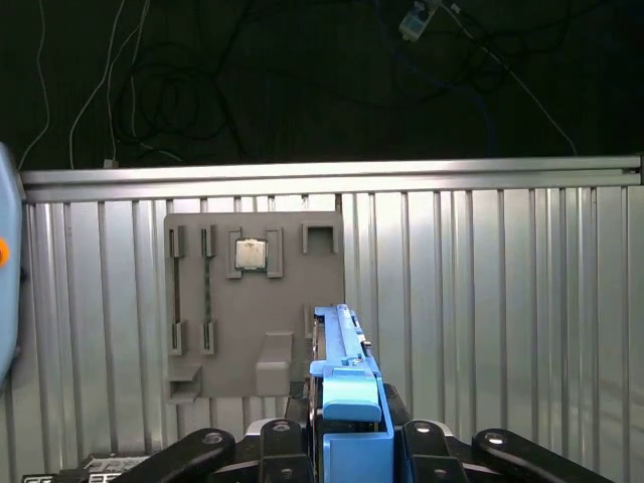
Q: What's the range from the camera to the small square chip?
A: approximately 454 mm
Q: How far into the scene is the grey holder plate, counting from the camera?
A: approximately 469 mm
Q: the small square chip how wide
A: approximately 34 mm
